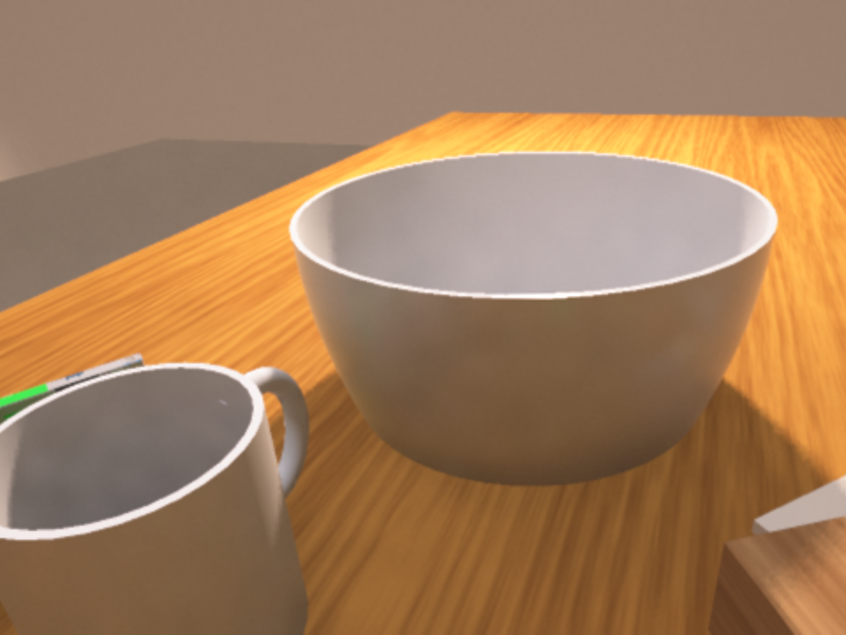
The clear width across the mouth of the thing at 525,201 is 238 mm.
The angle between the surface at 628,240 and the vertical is 12 deg.
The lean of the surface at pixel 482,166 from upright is 2 deg.
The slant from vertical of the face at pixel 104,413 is 0 deg.
